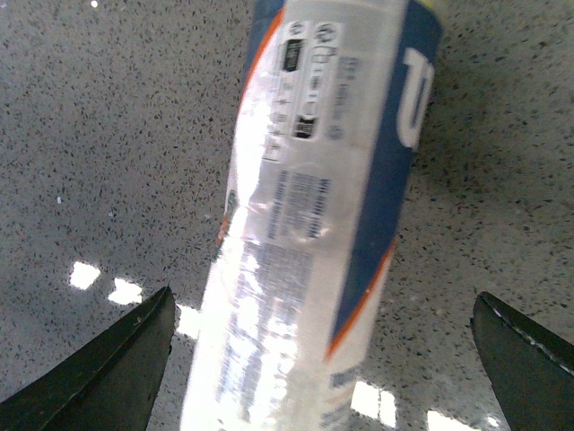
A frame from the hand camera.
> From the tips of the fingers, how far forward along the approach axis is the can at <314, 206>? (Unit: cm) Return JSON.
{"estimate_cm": 1.4}
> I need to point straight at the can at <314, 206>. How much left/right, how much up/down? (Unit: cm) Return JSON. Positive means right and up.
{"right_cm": 0.0, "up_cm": 2.2}
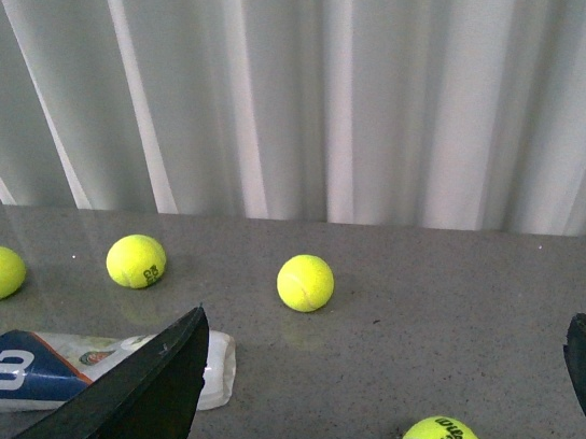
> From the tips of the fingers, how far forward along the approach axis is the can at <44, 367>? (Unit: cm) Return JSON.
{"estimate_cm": 17.3}
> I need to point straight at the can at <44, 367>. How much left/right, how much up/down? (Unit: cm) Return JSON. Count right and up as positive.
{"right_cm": -26.1, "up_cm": -21.2}
